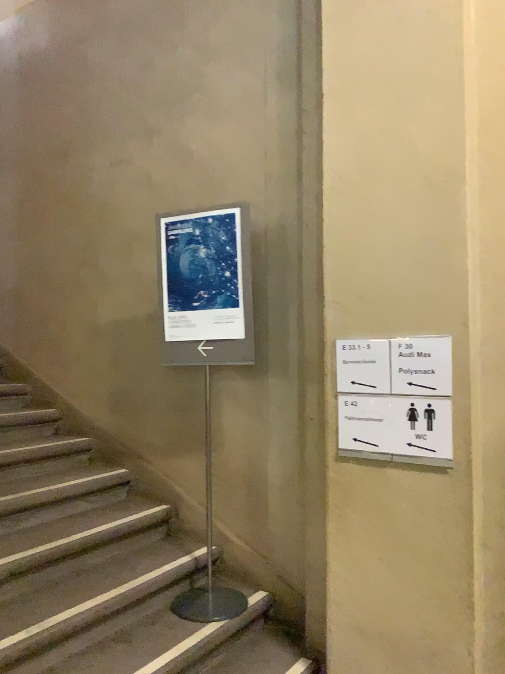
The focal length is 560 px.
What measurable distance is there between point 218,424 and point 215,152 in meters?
1.44

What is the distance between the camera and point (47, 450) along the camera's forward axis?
3.13m

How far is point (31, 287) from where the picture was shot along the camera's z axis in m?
3.85

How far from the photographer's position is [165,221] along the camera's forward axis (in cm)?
267

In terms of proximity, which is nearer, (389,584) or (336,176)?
(389,584)

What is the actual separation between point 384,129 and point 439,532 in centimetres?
148

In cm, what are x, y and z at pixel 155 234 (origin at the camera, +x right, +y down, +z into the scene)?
(-57, -58, 322)

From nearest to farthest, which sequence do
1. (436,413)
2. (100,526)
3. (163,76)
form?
(436,413) < (100,526) < (163,76)

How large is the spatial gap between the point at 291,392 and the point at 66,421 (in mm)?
1669

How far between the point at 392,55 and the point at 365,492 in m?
1.65

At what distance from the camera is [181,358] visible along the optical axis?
106 inches

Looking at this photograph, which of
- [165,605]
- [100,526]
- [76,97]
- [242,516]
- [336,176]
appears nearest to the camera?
[336,176]

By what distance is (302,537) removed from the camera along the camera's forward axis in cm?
258

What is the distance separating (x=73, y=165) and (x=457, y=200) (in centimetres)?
259

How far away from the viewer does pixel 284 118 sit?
2760 mm

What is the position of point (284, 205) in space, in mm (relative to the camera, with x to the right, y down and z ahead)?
(150, -635, 2744)

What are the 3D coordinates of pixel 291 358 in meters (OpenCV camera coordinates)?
(0.18, 0.11, 2.67)

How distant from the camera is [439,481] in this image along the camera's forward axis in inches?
77.4

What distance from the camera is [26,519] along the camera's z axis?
2.61m

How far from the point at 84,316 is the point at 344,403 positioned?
2016mm

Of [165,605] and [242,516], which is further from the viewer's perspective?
[242,516]

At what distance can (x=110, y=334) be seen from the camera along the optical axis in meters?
3.40

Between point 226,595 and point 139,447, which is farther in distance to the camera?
point 139,447
